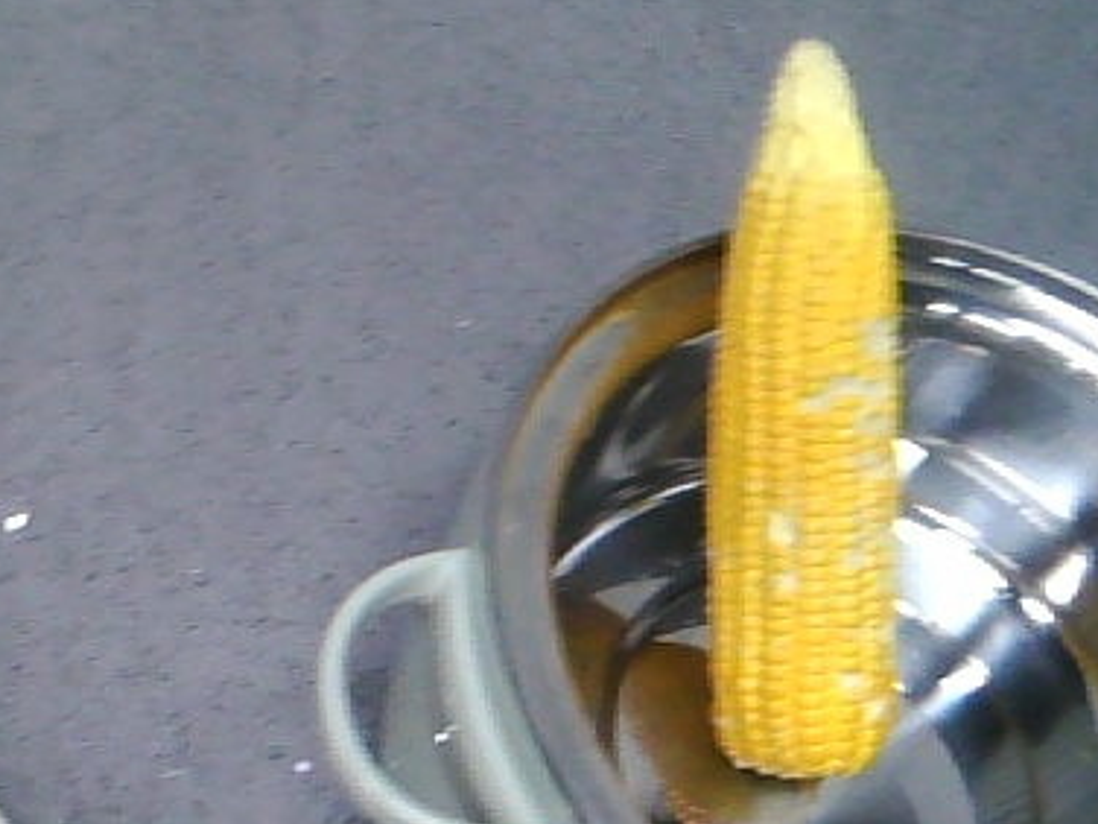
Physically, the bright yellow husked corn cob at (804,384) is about 18.2 centimetres in length.
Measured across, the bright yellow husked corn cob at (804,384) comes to 4.7 centimetres.
